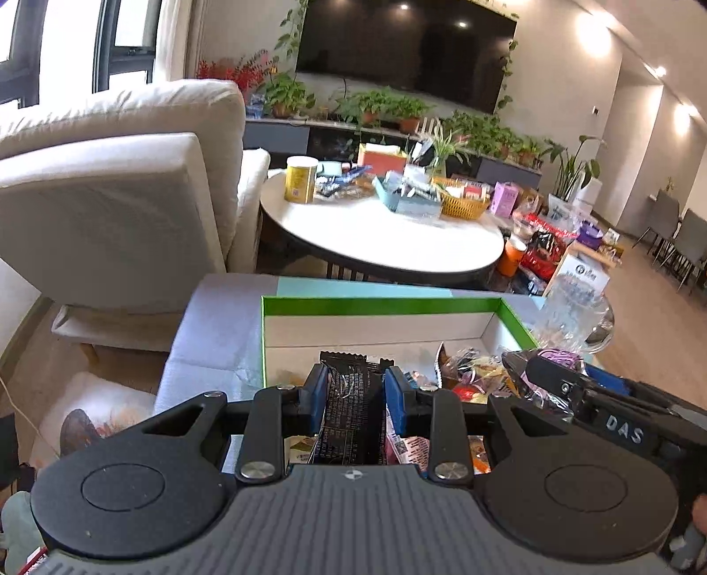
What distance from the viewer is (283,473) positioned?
61 millimetres

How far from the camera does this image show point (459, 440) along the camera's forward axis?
0.232 ft

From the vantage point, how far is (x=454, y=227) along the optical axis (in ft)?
2.96

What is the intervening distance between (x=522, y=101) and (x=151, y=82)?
2694mm

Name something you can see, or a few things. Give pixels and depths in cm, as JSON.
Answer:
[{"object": "green-rimmed box", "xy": [380, 306], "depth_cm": 32.9}, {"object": "black snack packet", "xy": [351, 412], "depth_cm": 13.1}]

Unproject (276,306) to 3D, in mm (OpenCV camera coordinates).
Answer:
(-70, 9, 303)

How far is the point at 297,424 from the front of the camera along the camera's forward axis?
0.09 metres

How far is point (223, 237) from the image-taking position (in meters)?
0.63

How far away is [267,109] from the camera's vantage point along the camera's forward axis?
1915mm

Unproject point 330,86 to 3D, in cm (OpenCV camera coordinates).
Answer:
(-15.0, -144.4, 195.6)

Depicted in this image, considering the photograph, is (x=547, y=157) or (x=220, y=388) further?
(x=547, y=157)

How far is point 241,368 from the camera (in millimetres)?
308

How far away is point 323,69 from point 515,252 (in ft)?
6.04

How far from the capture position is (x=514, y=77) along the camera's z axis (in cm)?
193.5

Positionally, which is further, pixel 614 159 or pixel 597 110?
pixel 614 159

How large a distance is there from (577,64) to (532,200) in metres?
1.43

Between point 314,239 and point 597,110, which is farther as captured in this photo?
point 597,110

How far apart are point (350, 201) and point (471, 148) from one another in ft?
5.85
